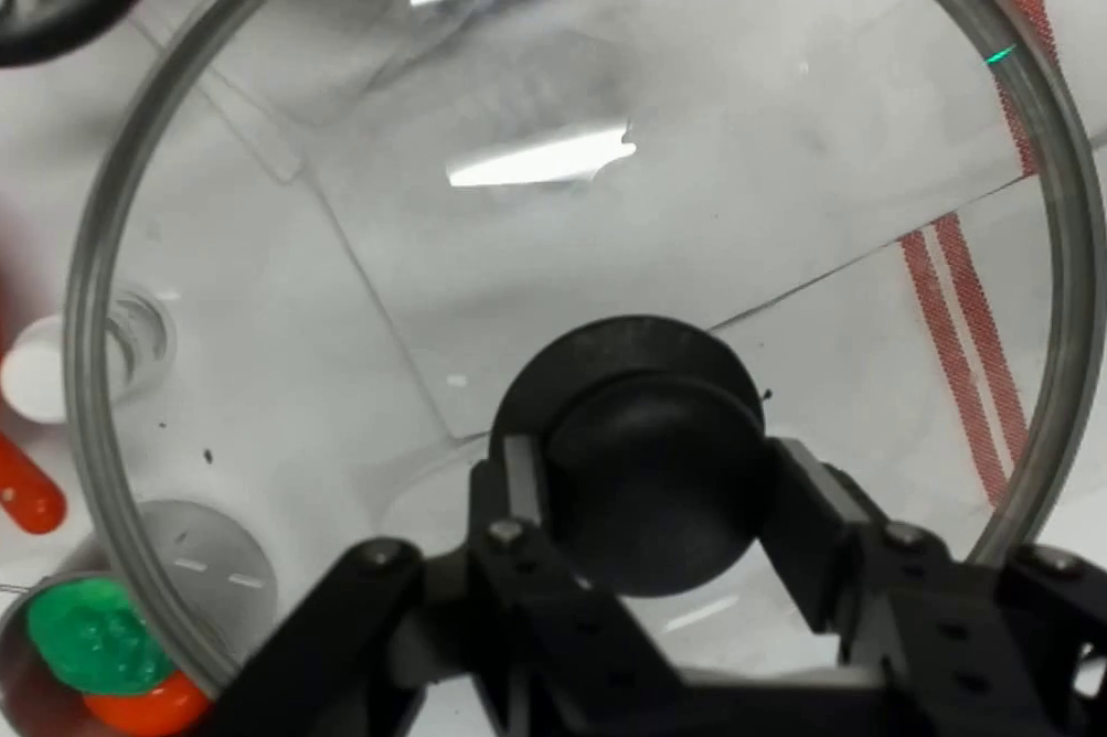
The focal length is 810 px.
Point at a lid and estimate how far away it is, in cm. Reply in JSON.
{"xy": [790, 174], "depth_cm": 32.1}
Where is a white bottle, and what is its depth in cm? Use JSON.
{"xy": [138, 321], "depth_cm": 31.5}
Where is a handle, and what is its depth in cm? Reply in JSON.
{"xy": [30, 498], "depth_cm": 30.8}
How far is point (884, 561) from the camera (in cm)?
12.1
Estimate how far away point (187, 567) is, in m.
0.347
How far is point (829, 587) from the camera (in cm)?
13.7
